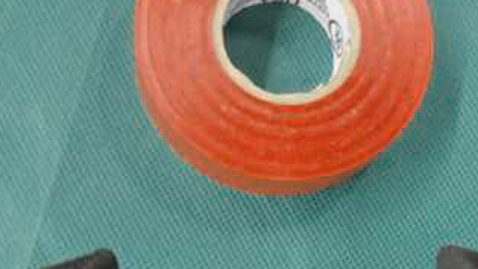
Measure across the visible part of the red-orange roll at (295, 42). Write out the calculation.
True span ≈ 7.3 cm
Edge pixels: (135, 42), (433, 42)
Apparent span = 433 - 135 = 298 px
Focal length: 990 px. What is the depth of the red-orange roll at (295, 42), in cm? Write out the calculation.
Depth = focal length × true span / apparent span = 990 × 7.3 / 298 = 24.3 cm
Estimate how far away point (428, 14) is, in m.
0.24
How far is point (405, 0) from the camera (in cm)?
24.5
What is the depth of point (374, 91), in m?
0.24
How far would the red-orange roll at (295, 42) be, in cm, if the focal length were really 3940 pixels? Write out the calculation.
Depth = focal length × true span / apparent span = 3940 × 7.3 / 298 = 96.5 cm
